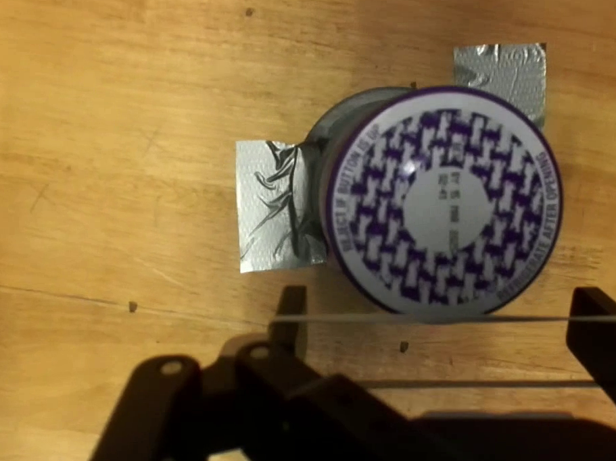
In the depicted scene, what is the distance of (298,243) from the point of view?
27.2 cm

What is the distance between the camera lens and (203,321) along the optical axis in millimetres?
282

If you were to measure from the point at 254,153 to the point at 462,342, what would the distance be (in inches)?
6.19

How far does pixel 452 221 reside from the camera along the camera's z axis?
134 millimetres

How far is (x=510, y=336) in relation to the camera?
27.5 cm

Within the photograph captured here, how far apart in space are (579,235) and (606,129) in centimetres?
5.9

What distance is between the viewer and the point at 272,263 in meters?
0.275

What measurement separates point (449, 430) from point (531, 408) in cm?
23.0

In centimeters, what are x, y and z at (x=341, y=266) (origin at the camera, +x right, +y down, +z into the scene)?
(0.9, 1.0, 13.7)

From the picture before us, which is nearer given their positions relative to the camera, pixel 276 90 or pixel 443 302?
pixel 443 302

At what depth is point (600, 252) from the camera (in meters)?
0.265

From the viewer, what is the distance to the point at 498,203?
0.434 ft

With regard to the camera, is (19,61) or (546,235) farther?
(19,61)

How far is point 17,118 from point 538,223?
0.262 metres

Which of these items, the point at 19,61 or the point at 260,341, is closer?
the point at 260,341

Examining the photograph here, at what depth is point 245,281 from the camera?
0.278m

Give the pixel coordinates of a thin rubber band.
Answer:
(349, 318)

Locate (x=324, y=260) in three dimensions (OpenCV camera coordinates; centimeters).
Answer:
(0.9, 1.6, 27.2)
